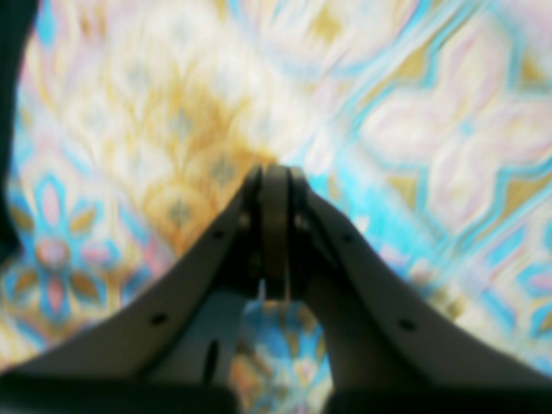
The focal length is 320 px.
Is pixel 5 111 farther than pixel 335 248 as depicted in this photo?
Yes

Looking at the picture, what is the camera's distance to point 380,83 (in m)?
0.131

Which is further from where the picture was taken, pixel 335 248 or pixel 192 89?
pixel 192 89

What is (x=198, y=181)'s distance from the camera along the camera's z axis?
142mm

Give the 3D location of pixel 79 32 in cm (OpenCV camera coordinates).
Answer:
(-8.7, -7.7, 13.9)

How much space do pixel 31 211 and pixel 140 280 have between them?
0.061 metres

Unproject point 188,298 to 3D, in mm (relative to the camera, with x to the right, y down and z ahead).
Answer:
(-17, 18, 63)

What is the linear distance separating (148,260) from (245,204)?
77 mm

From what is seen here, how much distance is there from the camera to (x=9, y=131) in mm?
146

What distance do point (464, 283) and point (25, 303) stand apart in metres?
0.207

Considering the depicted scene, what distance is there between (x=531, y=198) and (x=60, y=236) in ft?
0.693

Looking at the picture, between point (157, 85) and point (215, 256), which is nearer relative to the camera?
point (215, 256)

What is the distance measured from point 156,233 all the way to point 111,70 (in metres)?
0.075

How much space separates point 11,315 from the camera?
6.13 inches

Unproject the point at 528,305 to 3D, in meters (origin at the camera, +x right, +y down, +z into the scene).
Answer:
(0.111, 0.043, 0.136)

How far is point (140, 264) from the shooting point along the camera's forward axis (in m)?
0.148

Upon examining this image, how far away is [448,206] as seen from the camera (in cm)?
13.4

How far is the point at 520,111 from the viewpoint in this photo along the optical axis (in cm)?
12.8

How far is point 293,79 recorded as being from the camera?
0.134 meters

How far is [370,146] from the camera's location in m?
0.134

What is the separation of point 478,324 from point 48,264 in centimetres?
20.1
